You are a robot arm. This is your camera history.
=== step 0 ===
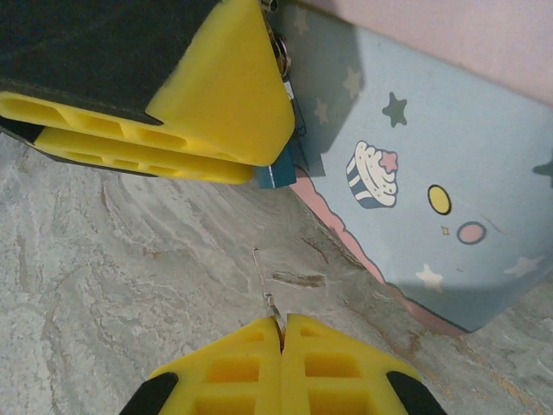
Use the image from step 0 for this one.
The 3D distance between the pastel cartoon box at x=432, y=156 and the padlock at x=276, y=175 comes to 4.4 cm.
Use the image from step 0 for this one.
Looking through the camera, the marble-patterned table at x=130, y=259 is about 17.9 cm away.
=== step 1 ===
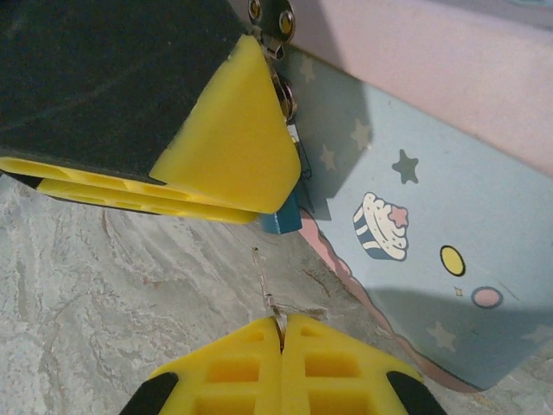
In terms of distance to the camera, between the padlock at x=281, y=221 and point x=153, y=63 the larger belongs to the padlock at x=281, y=221.
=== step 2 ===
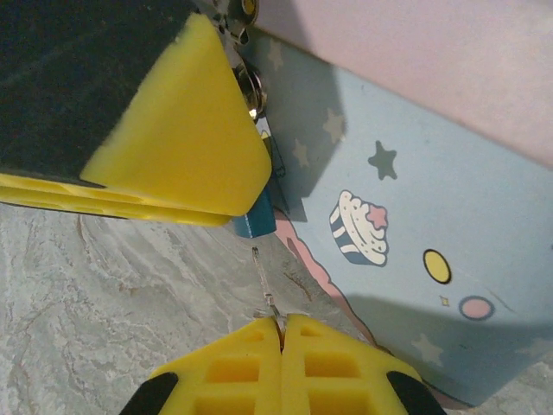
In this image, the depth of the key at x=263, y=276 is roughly 15.2 cm.
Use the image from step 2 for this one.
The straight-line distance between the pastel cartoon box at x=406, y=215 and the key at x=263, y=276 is 10.1 cm.
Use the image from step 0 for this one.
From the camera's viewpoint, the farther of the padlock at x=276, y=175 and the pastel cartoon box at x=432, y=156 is the padlock.
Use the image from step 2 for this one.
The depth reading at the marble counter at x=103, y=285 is 17.4 cm.
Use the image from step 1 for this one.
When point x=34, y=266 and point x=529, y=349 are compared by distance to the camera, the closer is point x=529, y=349.
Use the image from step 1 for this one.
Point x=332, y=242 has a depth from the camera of 9.8 cm.
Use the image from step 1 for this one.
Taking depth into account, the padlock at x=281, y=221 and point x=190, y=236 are 10.7 cm apart.
